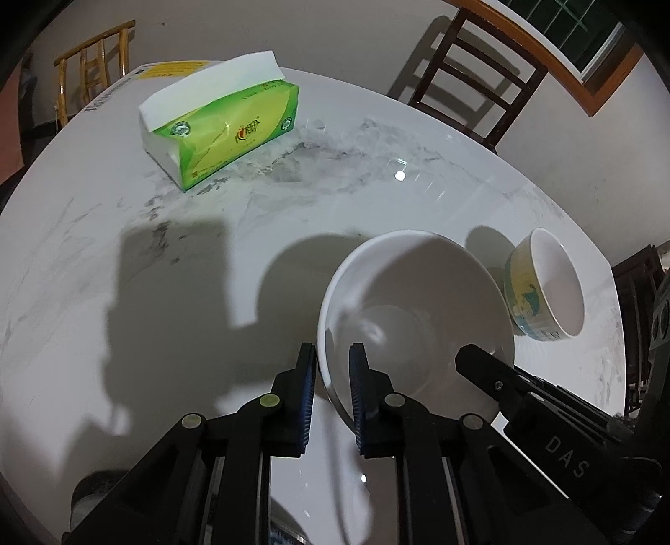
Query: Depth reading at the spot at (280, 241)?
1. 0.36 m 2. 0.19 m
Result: 2. 0.19 m
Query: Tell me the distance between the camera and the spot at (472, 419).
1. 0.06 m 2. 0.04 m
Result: 1. 0.06 m
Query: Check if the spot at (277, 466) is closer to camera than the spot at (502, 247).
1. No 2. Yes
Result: 2. Yes
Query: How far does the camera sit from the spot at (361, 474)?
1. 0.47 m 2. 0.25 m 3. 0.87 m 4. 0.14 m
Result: 4. 0.14 m
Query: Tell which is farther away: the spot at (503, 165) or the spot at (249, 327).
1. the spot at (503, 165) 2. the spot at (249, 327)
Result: 1. the spot at (503, 165)
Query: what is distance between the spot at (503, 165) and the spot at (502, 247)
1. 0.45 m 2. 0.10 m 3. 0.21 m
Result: 3. 0.21 m
